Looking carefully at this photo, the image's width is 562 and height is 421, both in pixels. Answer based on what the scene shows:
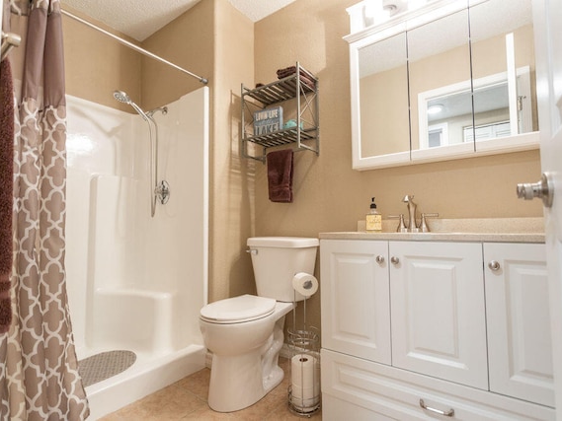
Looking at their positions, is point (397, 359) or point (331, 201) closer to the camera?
point (397, 359)

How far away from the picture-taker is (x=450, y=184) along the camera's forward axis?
1.48 meters

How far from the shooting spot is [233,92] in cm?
216

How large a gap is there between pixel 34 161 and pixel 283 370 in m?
1.64

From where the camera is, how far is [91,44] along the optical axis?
7.60ft

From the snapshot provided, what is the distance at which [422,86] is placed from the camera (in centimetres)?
157

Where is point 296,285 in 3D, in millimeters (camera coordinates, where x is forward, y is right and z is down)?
(1535, 83, 385)

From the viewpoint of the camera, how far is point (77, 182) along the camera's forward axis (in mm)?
2108

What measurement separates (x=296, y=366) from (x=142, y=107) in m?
2.35

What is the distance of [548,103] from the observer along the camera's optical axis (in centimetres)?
57

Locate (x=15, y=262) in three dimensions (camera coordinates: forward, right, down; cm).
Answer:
(105, -91, 18)

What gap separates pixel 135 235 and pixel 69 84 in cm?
118

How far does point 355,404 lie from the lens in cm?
123

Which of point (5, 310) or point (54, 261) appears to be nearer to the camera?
point (5, 310)

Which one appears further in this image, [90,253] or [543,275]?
[90,253]

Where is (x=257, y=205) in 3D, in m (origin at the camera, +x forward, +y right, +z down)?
(2.25, -0.17, -0.04)

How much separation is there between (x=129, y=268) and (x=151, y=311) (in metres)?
0.52

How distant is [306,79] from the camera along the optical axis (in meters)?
1.94

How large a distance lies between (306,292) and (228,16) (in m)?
1.97

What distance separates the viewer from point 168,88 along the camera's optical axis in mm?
2375

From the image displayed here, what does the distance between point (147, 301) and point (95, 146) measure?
121cm

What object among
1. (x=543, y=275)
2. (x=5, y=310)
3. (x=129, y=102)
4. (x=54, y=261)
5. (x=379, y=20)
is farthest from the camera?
(x=129, y=102)

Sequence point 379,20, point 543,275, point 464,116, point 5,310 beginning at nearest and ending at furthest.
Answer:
point 5,310 → point 543,275 → point 464,116 → point 379,20
